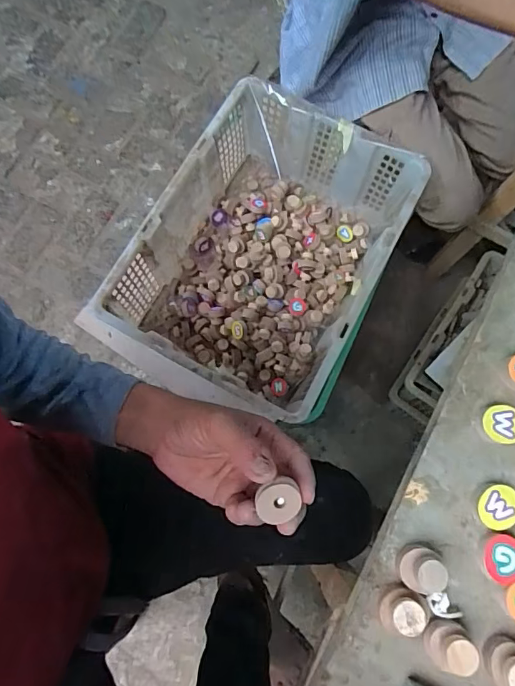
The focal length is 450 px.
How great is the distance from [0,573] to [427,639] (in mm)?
267

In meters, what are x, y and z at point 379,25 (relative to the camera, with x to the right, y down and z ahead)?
(0.201, -0.523, 0.734)

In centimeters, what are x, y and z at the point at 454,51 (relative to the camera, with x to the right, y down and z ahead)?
(34.4, -51.0, 78.2)

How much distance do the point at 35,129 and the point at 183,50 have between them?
556 mm

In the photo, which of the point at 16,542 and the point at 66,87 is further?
the point at 66,87

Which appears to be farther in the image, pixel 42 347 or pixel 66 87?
pixel 66 87

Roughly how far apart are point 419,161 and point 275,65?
35.70 inches

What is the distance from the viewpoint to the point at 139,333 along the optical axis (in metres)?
0.664

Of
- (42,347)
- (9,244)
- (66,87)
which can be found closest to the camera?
(42,347)

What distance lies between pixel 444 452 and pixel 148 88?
1.514 metres

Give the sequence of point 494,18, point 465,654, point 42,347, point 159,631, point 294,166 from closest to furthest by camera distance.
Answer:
point 465,654
point 494,18
point 42,347
point 294,166
point 159,631

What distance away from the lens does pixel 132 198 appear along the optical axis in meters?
1.306

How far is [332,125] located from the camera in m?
0.758

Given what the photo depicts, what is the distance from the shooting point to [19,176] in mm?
1356

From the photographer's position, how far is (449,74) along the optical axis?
816 millimetres

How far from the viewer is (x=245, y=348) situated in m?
0.783

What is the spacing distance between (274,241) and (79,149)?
91.8 centimetres

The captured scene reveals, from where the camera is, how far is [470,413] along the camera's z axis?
1.080 ft

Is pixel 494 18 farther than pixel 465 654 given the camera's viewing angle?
Yes

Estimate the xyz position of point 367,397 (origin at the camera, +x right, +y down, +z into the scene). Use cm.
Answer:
(26.5, 13.2, 108.0)

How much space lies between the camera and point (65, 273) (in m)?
1.243

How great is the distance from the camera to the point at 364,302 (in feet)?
2.205

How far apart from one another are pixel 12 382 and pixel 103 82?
140.3 cm
